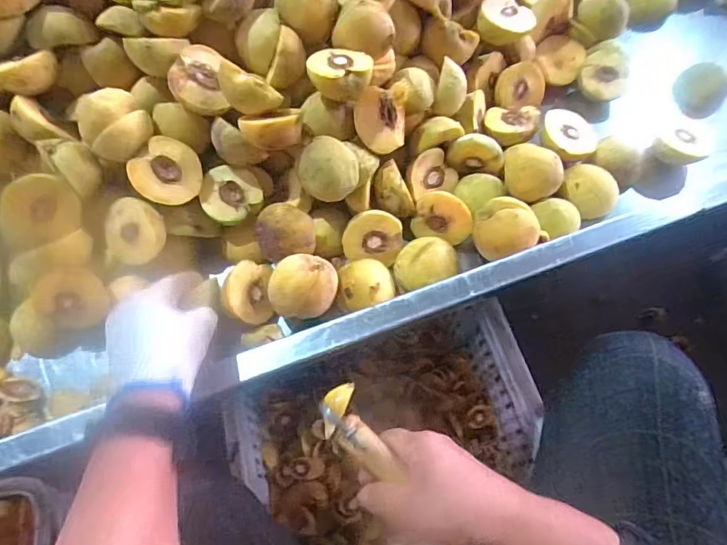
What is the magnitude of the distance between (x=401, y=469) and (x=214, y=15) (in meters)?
0.433

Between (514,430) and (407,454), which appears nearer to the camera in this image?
(407,454)

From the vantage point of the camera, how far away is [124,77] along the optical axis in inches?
18.24

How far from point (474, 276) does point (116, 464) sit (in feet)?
0.995

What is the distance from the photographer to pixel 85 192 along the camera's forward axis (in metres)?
0.432

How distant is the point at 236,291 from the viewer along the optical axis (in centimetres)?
42.2

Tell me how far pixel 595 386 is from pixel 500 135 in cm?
27.5

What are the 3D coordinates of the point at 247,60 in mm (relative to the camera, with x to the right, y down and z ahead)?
(-114, -209, 468)

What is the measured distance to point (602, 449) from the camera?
0.394m

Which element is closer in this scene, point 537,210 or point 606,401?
point 606,401

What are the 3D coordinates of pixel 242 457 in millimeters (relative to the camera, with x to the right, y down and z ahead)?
(-137, 208, 534)

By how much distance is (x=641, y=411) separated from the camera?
39.0cm

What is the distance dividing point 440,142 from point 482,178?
0.058m

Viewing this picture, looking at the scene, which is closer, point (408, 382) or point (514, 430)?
point (514, 430)

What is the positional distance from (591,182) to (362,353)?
40.7 cm

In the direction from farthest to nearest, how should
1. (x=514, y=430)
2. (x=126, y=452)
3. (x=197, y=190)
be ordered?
(x=514, y=430) → (x=197, y=190) → (x=126, y=452)

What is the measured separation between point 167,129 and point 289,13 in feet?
0.540

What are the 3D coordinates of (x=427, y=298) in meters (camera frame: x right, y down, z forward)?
(0.056, 0.023, 0.416)

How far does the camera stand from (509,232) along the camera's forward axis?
1.429 ft

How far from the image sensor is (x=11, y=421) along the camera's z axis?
410mm

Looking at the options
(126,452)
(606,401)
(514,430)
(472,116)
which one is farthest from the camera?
(514,430)

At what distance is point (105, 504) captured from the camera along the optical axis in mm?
264

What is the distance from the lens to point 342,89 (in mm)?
423
